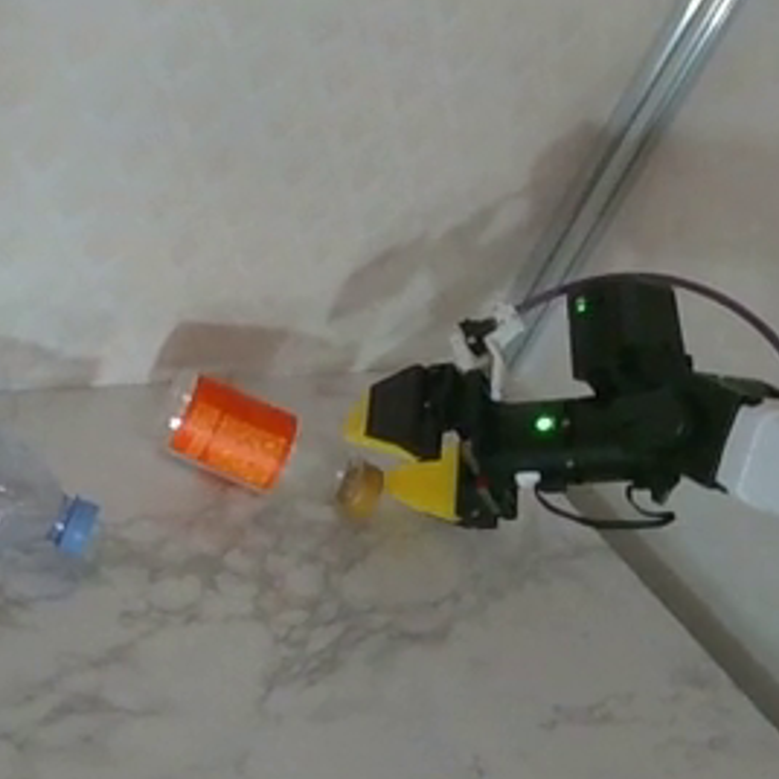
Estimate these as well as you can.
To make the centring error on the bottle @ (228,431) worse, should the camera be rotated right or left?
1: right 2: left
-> 1
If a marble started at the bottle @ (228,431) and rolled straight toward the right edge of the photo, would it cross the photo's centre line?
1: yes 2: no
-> 1
